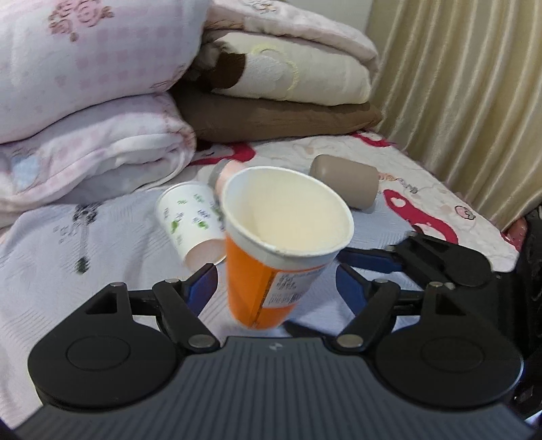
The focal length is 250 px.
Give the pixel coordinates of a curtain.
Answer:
[467, 85]

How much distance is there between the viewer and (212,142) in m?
0.54

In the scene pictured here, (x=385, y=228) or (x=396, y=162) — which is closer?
(x=385, y=228)

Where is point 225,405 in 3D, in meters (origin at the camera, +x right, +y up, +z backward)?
(-0.009, -0.037, -0.037)

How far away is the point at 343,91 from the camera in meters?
0.62

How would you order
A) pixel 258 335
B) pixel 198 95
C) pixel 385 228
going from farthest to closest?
pixel 198 95
pixel 385 228
pixel 258 335

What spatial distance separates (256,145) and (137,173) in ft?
0.99

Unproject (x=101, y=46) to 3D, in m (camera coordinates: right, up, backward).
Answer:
(-0.202, 0.191, -0.197)

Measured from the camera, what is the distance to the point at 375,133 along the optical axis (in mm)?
833

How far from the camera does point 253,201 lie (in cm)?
17.5

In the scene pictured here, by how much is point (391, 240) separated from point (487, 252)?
1.145 ft

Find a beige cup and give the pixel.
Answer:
(346,181)

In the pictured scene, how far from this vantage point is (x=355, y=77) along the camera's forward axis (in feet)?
2.00

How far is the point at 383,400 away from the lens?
36 millimetres

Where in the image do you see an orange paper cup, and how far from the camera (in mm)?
(268, 271), 141 mm

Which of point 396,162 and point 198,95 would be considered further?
point 396,162

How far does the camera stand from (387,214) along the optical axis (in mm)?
431

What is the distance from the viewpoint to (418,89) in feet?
3.08

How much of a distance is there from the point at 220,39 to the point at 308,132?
0.34m

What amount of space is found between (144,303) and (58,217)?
0.29 meters
